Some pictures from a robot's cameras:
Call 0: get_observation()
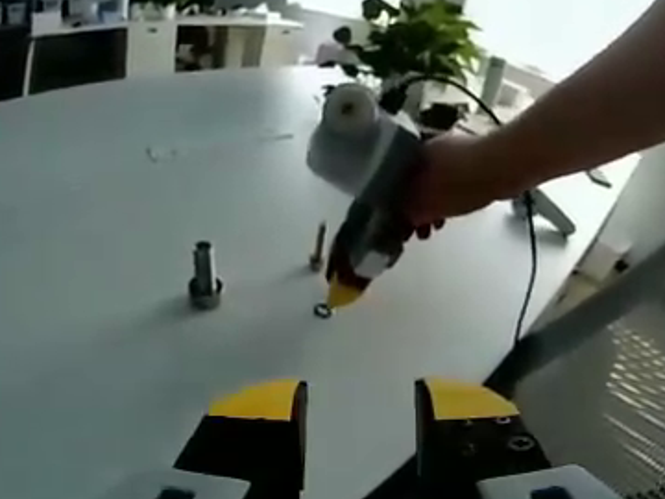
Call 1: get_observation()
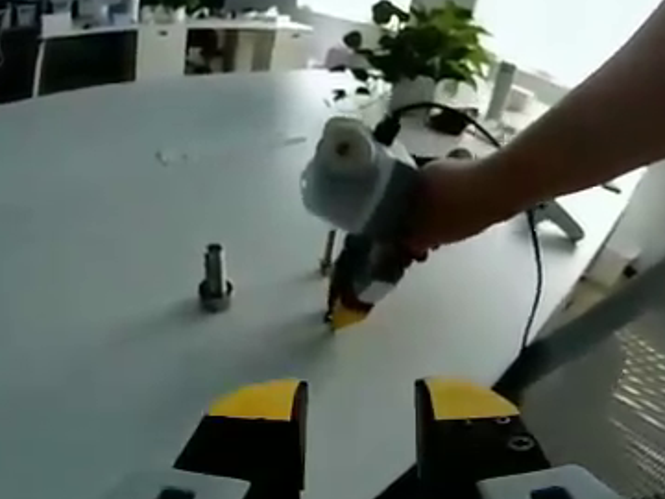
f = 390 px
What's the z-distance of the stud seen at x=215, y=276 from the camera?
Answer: roughly 14.0 inches
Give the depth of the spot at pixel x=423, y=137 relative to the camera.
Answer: roughly 36.5 inches
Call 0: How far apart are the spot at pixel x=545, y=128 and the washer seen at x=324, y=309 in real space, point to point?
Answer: roughly 10.6 inches
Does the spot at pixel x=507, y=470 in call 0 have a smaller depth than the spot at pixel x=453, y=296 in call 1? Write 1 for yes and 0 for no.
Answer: 1
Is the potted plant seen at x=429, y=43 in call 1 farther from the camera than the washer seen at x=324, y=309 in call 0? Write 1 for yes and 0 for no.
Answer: 1
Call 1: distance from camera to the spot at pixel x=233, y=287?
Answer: roughly 16.0 inches
